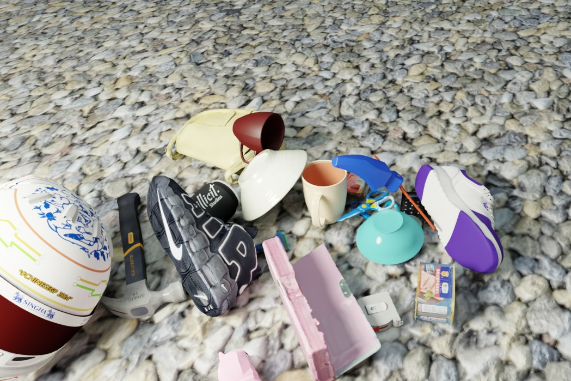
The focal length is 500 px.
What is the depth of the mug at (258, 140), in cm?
101.8
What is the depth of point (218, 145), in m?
1.07
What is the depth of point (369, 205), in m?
0.94
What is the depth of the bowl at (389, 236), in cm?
88.5
